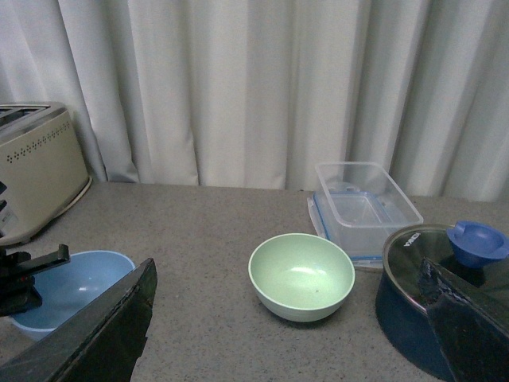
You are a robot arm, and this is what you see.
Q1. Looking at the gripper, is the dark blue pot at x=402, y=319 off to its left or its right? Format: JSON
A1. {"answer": "right"}

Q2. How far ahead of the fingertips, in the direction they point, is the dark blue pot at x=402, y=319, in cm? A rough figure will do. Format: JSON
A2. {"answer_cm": 15}

